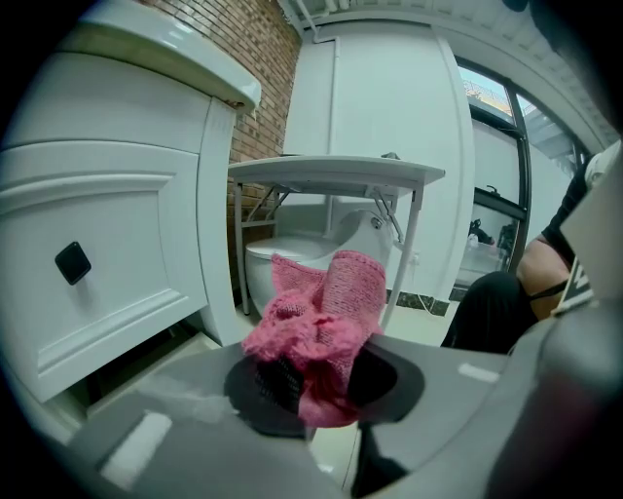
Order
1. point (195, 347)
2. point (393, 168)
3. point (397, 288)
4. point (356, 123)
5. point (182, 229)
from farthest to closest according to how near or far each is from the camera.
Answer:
1. point (356, 123)
2. point (397, 288)
3. point (393, 168)
4. point (195, 347)
5. point (182, 229)

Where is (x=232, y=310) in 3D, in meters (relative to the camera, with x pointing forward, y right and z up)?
(0.254, -0.159, -0.110)

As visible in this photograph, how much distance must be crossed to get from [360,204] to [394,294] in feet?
2.08

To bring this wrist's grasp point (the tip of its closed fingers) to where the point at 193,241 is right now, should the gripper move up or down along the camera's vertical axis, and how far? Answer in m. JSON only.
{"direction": "up", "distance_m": 0.070}

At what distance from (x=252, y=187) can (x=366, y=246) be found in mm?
767

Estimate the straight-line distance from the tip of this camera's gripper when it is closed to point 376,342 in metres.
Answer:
0.04

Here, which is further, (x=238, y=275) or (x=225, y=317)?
(x=238, y=275)

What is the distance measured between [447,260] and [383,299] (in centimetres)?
112.0

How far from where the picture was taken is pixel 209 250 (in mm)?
197

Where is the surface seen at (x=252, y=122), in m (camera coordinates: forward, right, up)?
(0.682, -0.376, 0.799)

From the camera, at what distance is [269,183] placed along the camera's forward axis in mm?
627

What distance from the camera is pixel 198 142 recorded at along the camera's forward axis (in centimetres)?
13.7

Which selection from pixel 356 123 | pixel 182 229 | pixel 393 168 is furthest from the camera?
pixel 356 123

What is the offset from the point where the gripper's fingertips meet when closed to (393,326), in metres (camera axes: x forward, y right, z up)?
(0.651, 0.463, -0.384)

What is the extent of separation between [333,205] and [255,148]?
0.63 meters

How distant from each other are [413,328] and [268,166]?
109.9 centimetres

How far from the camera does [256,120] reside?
0.70 meters

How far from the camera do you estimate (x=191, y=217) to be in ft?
0.53

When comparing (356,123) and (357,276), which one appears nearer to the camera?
(357,276)

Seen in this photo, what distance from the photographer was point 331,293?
0.267ft

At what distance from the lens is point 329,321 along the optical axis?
0.228 ft

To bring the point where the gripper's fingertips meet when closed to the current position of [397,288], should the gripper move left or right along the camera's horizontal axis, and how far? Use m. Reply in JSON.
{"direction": "right", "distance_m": 0.308}

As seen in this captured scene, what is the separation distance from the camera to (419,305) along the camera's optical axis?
0.91 meters

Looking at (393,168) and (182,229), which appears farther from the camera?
(393,168)

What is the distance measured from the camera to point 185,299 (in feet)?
0.54

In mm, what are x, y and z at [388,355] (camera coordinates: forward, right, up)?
(61, 38, -52)

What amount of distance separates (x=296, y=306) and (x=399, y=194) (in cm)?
76.6
